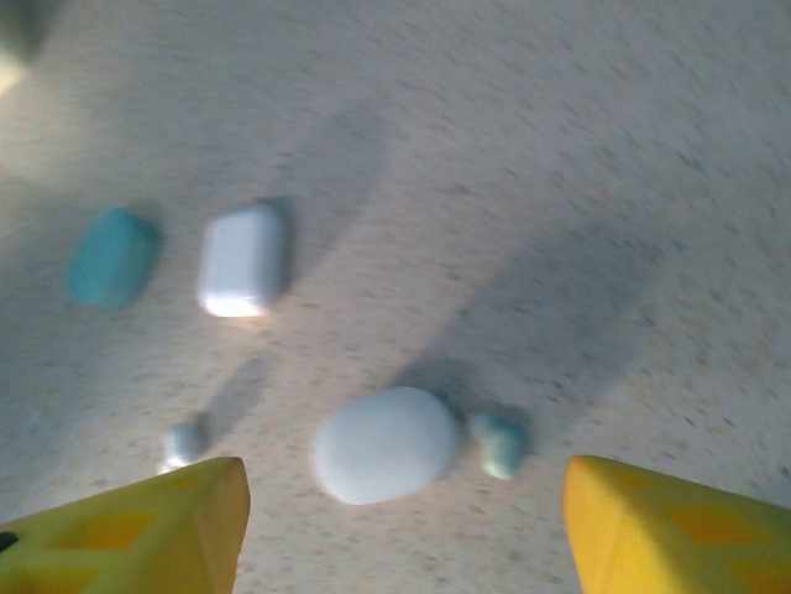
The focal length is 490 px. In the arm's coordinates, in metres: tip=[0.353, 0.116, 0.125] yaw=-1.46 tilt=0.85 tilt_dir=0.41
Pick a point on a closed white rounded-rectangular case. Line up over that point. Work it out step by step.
Closed white rounded-rectangular case: pixel (244, 258)
Going straight down, the gripper lands at: (490, 477)
Gap right in the image ≈ -0.111 m
Gap up in the image ≈ 0.103 m
Image right, in the arm's axes = (cos(yaw), sin(yaw)) = (cos(-1.46), sin(-1.46)) = (0.111, -0.994)
Image up, in the arm's axes = (-sin(yaw), cos(yaw)) = (0.994, 0.111)
Move = gap right × image right + gap up × image up = -0.111 × (0.111, -0.994) + 0.103 × (0.994, 0.111) = (0.090, 0.122) m
Target = tip + move = (0.353, 0.116) + (0.090, 0.122) = (0.443, 0.238) m
Length of the move = √(0.090² + 0.122²) = 0.152 m
Lined up to begin with (within 0.02 m)? 0.152 ≥ 0.02, so no
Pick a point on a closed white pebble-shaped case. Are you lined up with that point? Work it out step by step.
Closed white pebble-shaped case: pixel (383, 443)
Going straight down, the gripper lands at: (490, 477)
Gap right in the image ≈ -0.037 m
Gap up in the image ≈ 0.013 m
Image right, in the arm's axes = (cos(yaw), sin(yaw)) = (cos(-1.46), sin(-1.46)) = (0.111, -0.994)
Image up, in the arm's axes = (-sin(yaw), cos(yaw)) = (0.994, 0.111)
Move = gap right × image right + gap up × image up = -0.037 × (0.111, -0.994) + 0.013 × (0.994, 0.111) = (0.009, 0.038) m
Target = tip + move = (0.353, 0.116) + (0.009, 0.038) = (0.362, 0.154) m
Length of the move = √(0.009² + 0.038²) = 0.039 m
Lined up (within 0.02 m)? 0.039 ≥ 0.02, so no
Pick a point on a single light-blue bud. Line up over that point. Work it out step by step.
Single light-blue bud: pixel (501, 443)
Going straight down, the gripper lands at: (490, 477)
Gap right in the image ≈ 0.005 m
Gap up in the image ≈ 0.012 m
Image right, in the arm's axes = (cos(yaw), sin(yaw)) = (cos(-1.46), sin(-1.46)) = (0.111, -0.994)
Image up, in the arm's axes = (-sin(yaw), cos(yaw)) = (0.994, 0.111)
Move = gap right × image right + gap up × image up = 0.005 × (0.111, -0.994) + 0.012 × (0.994, 0.111) = (0.012, -0.004) m
Target = tip + move = (0.353, 0.116) + (0.012, -0.004) = (0.365, 0.112) m
Length of the move = √(0.012² + (-0.004)²) = 0.013 m
Lined up to begin with (within 0.02 m)? 0.013 < 0.02, so yes
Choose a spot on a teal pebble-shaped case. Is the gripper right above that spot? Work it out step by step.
Teal pebble-shaped case: pixel (111, 256)
Going straight down, the gripper lands at: (490, 477)
Gap right in the image ≈ -0.199 m
Gap up in the image ≈ 0.118 m
Image right, in the arm's axes = (cos(yaw), sin(yaw)) = (cos(-1.46), sin(-1.46)) = (0.111, -0.994)
Image up, in the arm's axes = (-sin(yaw), cos(yaw)) = (0.994, 0.111)
Move = gap right × image right + gap up × image up = -0.199 × (0.111, -0.994) + 0.118 × (0.994, 0.111) = (0.095, 0.211) m
Target = tip + move = (0.353, 0.116) + (0.095, 0.211) = (0.448, 0.327) m
Length of the move = √(0.095² + 0.211²) = 0.231 m
Lined up (within 0.02 m)? 0.231 ≥ 0.02, so no
